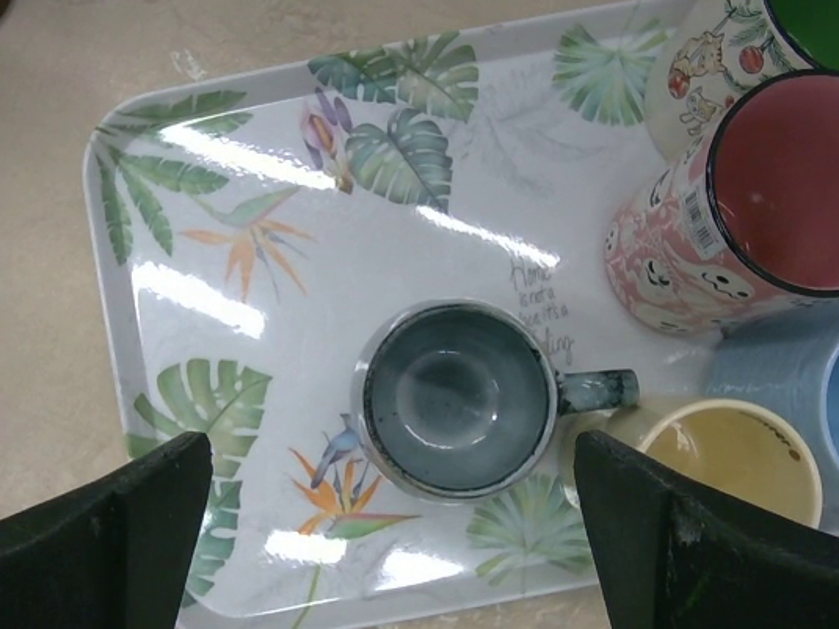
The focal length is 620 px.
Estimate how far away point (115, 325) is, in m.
0.34
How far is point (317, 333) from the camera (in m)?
0.34
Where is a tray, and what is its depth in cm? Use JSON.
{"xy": [276, 207], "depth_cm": 34.7}
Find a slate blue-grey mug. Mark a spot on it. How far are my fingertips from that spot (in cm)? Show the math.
Where the fingertips would meet: pixel (391, 442), depth ≈ 15.0 cm
Slate blue-grey mug: pixel (460, 399), depth ≈ 33.2 cm
Forward = object depth - fingertip depth = 33.2 - 15.0 = 18.2 cm
Right of the fingertips ≈ 3.5 cm
Down from the fingertips ≈ -0.4 cm
Total distance = √(forward² + right² + down²) = √(18.2² + 3.5² + (-0.4)²) = 18.5 cm
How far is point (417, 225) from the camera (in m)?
0.34
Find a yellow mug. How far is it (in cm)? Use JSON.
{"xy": [733, 446], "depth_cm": 28.2}
